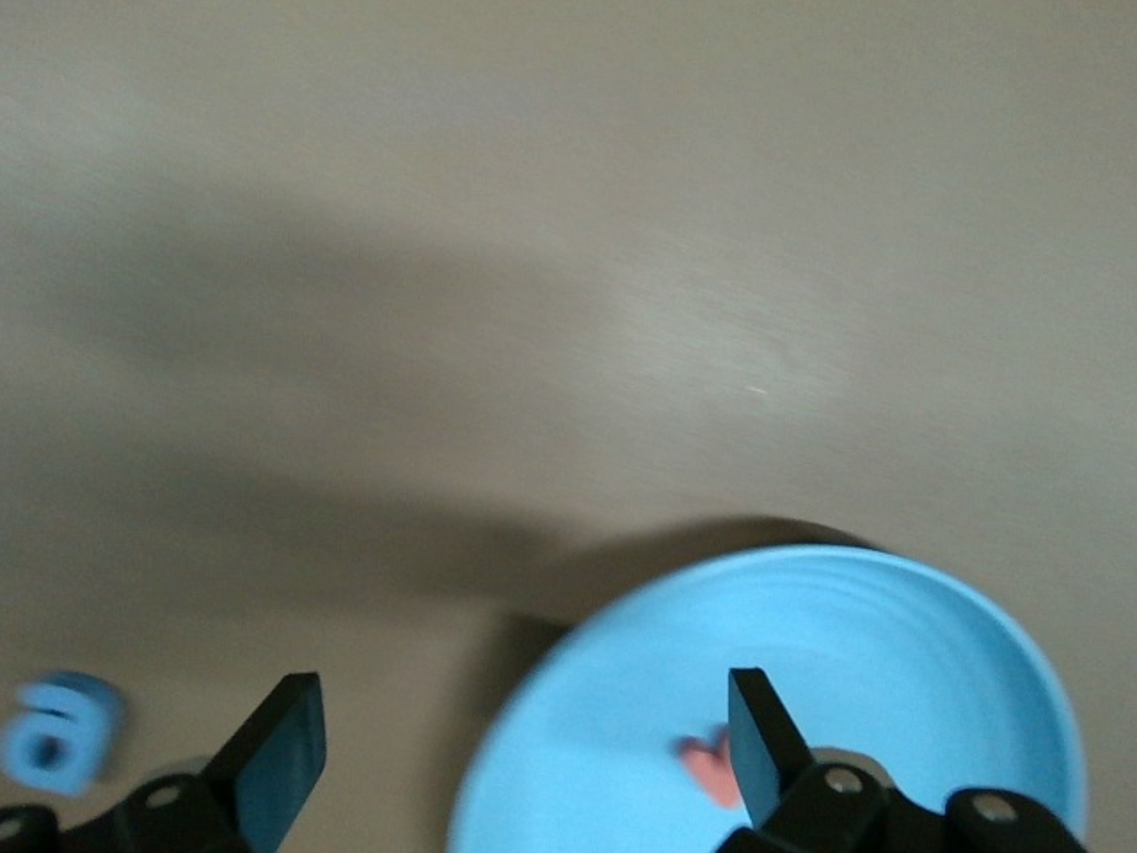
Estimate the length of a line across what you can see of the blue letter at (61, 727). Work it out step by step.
Real size ≈ 3.4 cm
Edges: (36, 788), (84, 674)
Apparent size = √((84 − 36)² + (788 − 674)²) = 124 px
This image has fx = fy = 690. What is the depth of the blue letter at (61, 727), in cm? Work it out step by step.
Distance = focal length × real size ÷ apparent size = 690 × 3.4 ÷ 124 = 18.9 cm
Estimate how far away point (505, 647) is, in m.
0.214
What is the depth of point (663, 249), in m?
0.200
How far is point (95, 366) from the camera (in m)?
0.189
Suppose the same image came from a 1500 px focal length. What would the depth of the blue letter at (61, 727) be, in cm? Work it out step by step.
Distance = focal length × real size ÷ apparent size = 1500 × 3.4 ÷ 124 = 41.1 cm
